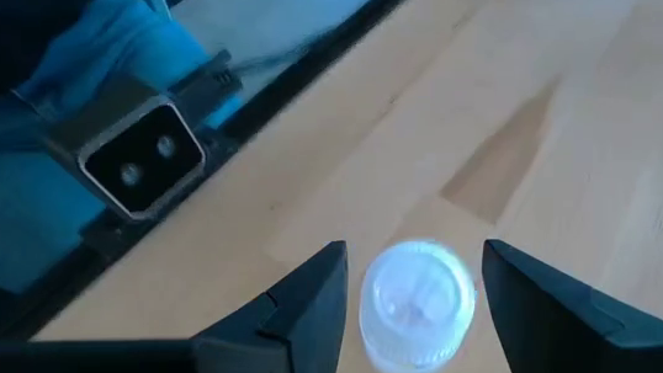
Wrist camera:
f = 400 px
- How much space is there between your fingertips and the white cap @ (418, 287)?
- ~0.009 m.
